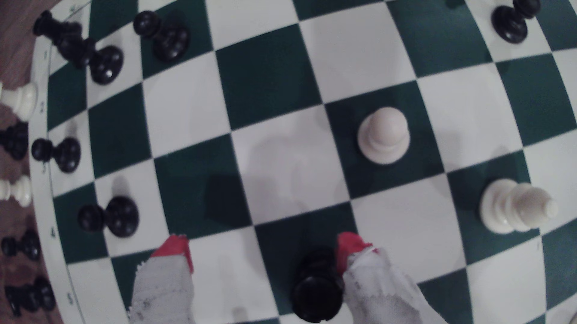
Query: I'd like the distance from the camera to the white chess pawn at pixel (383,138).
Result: 108 millimeters
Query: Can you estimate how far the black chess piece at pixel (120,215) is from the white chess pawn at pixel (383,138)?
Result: 108 millimeters
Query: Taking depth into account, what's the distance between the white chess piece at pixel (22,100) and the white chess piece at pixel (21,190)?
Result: 55 millimeters
